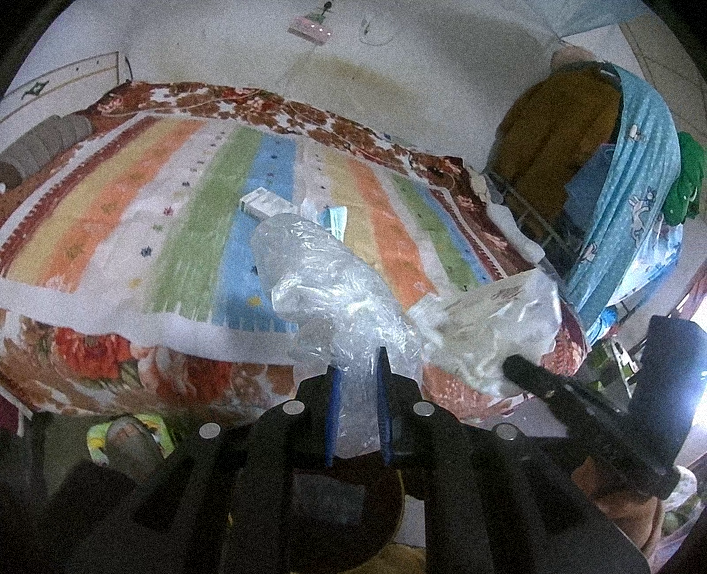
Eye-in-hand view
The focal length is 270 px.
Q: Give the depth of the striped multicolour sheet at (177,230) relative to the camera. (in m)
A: 0.370 m
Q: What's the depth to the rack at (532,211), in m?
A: 1.085 m
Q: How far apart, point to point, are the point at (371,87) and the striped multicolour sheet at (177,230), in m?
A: 1.126 m
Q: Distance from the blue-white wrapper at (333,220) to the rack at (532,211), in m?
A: 1.122 m
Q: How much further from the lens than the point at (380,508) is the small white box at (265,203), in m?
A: 0.174 m
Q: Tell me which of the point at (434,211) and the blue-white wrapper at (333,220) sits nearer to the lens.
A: The blue-white wrapper at (333,220)
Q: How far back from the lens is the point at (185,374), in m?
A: 0.255 m
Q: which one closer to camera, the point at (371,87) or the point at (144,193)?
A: The point at (144,193)
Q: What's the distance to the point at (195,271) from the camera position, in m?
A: 0.338 m
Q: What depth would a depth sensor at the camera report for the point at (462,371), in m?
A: 0.186 m
